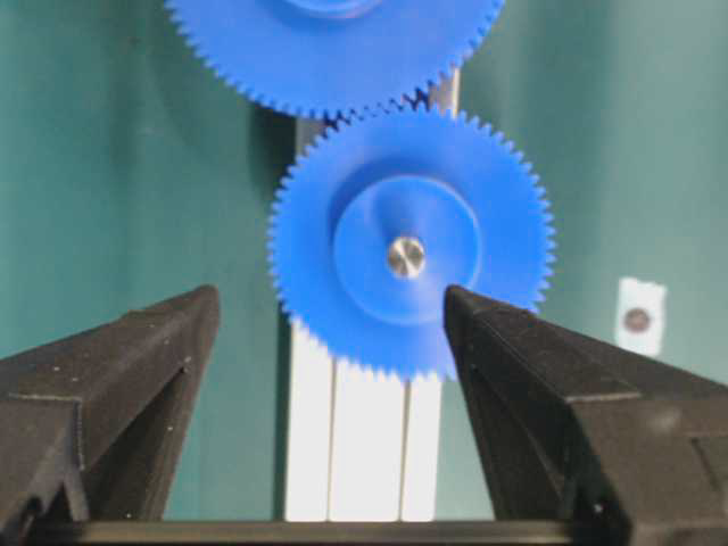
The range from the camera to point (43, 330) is 28.7 cm.
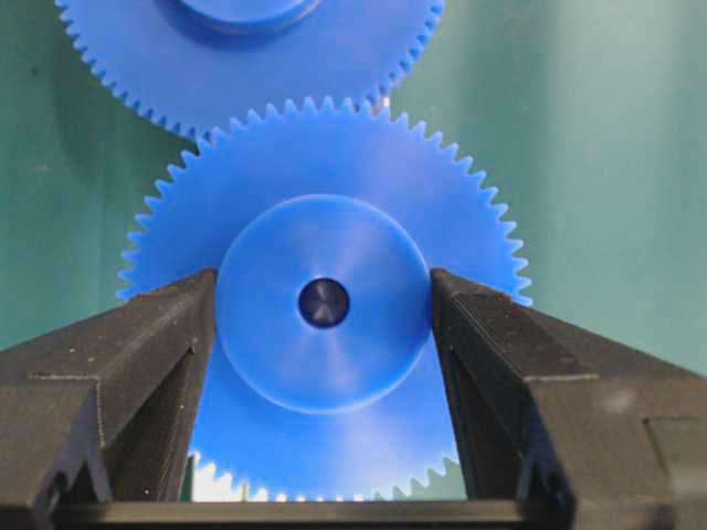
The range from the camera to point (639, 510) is 7.3 cm.
